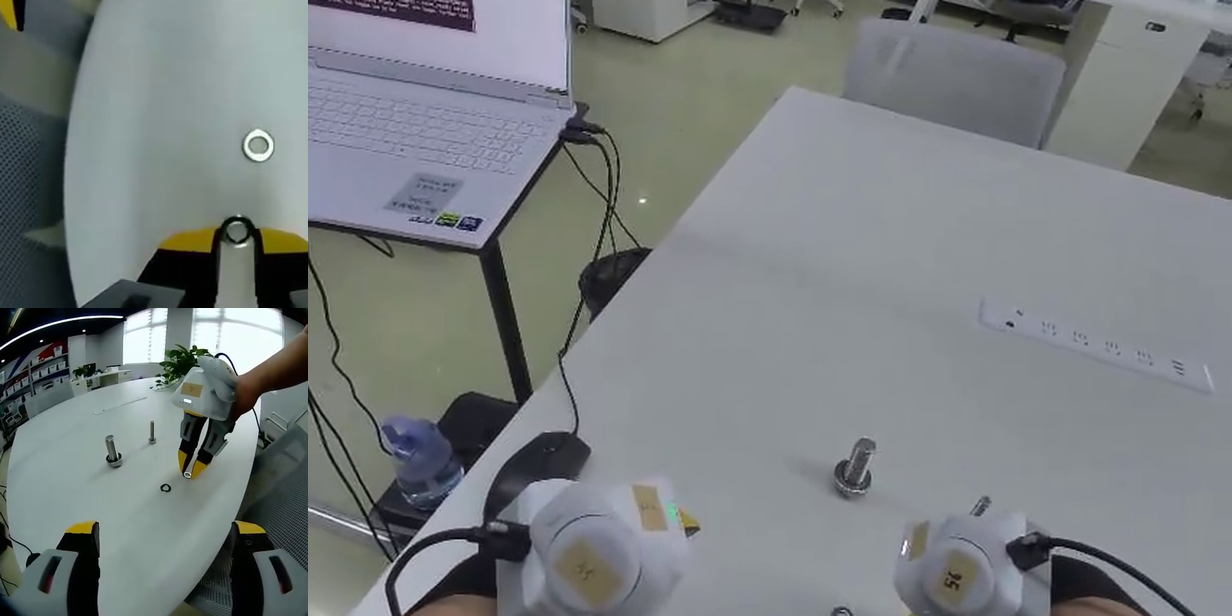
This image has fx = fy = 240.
Q1. Quick one: depth of pixel (x=162, y=76)?
Options: 159 mm | 78 mm | 664 mm | 325 mm
A1. 159 mm

Q2. Determine the distance from the held washer near (x=239, y=231) to the loose washer near (x=258, y=146).
Options: 25 mm | 13 mm | 105 mm | 52 mm
A2. 52 mm

Q3. Work out how far pixel (x=172, y=224) is from pixel (x=81, y=252).
Options: 76 mm | 126 mm
A3. 76 mm

Q4. Distance of the held washer near (x=239, y=231) from the lens?
Options: 76 mm | 125 mm
A4. 125 mm

Q5. depth of the loose washer near (x=258, y=146)
Options: 227 mm | 129 mm
A5. 129 mm

Q6. Give me the depth of pixel (x=241, y=100).
Options: 137 mm | 76 mm | 42 mm
A6. 137 mm

Q7. What's the range from the camera to pixel (x=295, y=292)?
Options: 27 mm | 52 mm
A7. 52 mm

Q8. Between pixel (x=162, y=76) and pixel (x=147, y=39), what's the distance?
Options: 20 mm | 5 mm | 38 mm | 10 mm
A8. 38 mm

